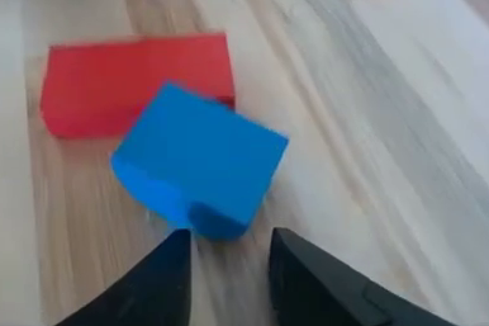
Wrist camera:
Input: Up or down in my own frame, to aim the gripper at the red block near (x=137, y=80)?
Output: up
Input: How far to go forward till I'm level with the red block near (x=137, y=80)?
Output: 16 mm
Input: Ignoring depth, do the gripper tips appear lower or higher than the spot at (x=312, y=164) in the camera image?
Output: lower
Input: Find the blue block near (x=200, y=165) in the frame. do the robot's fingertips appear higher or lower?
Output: lower
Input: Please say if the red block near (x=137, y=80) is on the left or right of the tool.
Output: left
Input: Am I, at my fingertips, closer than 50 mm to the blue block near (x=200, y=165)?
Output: yes
